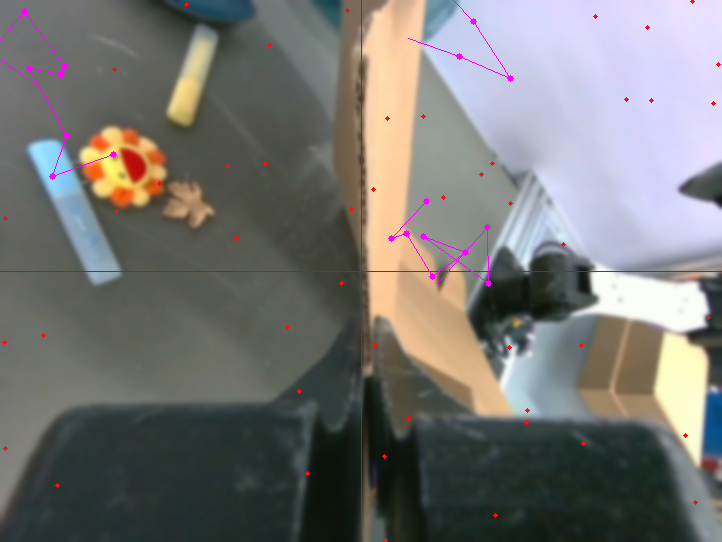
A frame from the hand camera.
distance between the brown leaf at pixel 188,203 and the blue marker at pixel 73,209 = 9.6 cm
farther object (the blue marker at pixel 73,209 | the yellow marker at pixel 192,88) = The yellow marker
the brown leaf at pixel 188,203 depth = 41.5 cm
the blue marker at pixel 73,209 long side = 11.9 cm
